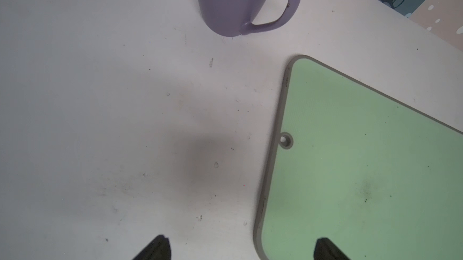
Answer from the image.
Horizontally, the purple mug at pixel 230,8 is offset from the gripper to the left.
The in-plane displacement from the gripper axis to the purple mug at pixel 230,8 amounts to 15 millimeters left and 122 millimeters up.
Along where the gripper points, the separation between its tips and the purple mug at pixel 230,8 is 152 millimeters.
